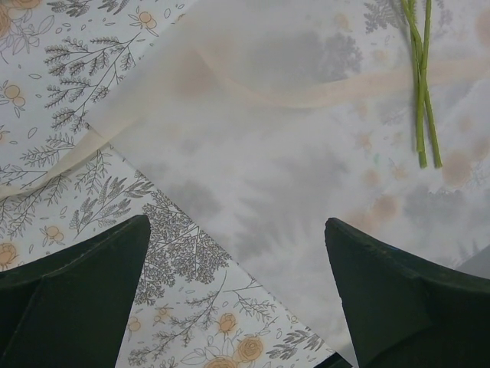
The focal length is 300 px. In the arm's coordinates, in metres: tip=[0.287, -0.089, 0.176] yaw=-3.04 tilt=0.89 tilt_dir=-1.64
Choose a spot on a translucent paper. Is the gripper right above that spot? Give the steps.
Translucent paper: at (266, 110)
Spot straight below the gripper: (207, 204)
Gap right in the image: about 0.059 m
Gap up in the image: about 0.096 m
Image right, in the arm's axes = (cos(yaw), sin(yaw)) = (cos(-3.04), sin(-3.04)) = (-0.995, -0.101)
Image up, in the arm's axes = (-sin(yaw), cos(yaw)) = (0.101, -0.995)
Move = gap right * image right + gap up * image up = 0.059 * (-0.995, -0.101) + 0.096 * (0.101, -0.995) = (-0.049, -0.101) m
Target = tip + move = (0.287, -0.089) + (-0.049, -0.101) = (0.238, -0.190) m
Length of the move = sqrt((-0.049)^2 + (-0.101)^2) = 0.112 m
Lined up (within 0.02 m)? 0.112 >= 0.02, so no
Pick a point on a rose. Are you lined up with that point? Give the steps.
Rose: at (249, 350)
Spot straight below the gripper: (207, 204)
Gap right in the image: about 0.044 m
Gap up in the image: about -0.157 m
Image right, in the arm's axes = (cos(yaw), sin(yaw)) = (cos(-3.04), sin(-3.04)) = (-0.995, -0.101)
Image up, in the arm's axes = (-sin(yaw), cos(yaw)) = (0.101, -0.995)
Move = gap right * image right + gap up * image up = 0.044 * (-0.995, -0.101) + (-0.157) * (0.101, -0.995) = (-0.060, 0.152) m
Target = tip + move = (0.287, -0.089) + (-0.060, 0.152) = (0.227, 0.063) m
Length of the move = sqrt((-0.060)^2 + 0.152^2) = 0.163 m
Lined up (within 0.02 m)? 0.163 >= 0.02, so no
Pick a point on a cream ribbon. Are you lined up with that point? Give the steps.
Cream ribbon: at (363, 86)
Spot straight below the gripper: (207, 204)
Gap right in the image: about 0.170 m
Gap up in the image: about 0.128 m
Image right, in the arm's axes = (cos(yaw), sin(yaw)) = (cos(-3.04), sin(-3.04)) = (-0.995, -0.101)
Image up, in the arm's axes = (-sin(yaw), cos(yaw)) = (0.101, -0.995)
Move = gap right * image right + gap up * image up = 0.170 * (-0.995, -0.101) + 0.128 * (0.101, -0.995) = (-0.156, -0.145) m
Target = tip + move = (0.287, -0.089) + (-0.156, -0.145) = (0.131, -0.234) m
Length of the move = sqrt((-0.156)^2 + (-0.145)^2) = 0.213 m
Lined up (within 0.02 m)? 0.213 >= 0.02, so no
